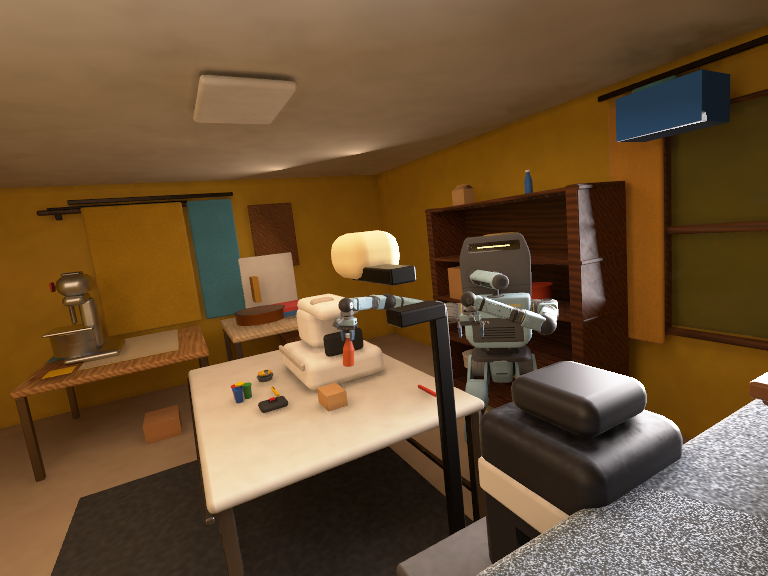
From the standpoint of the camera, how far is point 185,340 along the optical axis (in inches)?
168.77

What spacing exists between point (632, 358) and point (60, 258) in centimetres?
591.3

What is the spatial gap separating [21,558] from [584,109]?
4920mm

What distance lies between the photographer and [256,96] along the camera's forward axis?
223.5 cm

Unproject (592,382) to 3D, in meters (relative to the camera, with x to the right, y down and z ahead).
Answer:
(0.530, 0.240, 1.016)

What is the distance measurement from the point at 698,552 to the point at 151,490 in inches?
132.07

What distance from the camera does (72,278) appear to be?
3670mm

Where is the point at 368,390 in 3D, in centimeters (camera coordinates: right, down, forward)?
(-9.5, 62.9, 245.1)

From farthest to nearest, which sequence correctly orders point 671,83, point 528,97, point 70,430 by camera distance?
point 70,430 → point 528,97 → point 671,83

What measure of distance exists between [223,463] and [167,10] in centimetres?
184.5

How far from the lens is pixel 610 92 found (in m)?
2.862

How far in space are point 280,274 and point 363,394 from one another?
11.974 ft

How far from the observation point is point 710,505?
2.690 ft

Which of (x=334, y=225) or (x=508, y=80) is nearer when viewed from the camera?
(x=508, y=80)

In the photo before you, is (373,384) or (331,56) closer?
(331,56)

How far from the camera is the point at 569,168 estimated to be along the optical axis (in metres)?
3.372

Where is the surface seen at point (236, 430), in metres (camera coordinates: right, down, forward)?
(-0.779, 0.752, 2.109)

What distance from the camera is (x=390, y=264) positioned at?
5.239ft

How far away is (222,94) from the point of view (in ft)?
7.060

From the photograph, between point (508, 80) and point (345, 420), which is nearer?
point (345, 420)

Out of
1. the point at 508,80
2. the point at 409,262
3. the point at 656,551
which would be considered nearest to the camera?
the point at 656,551

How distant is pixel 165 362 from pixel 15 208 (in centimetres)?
267.8

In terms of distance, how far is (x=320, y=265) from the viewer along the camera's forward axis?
603.6cm
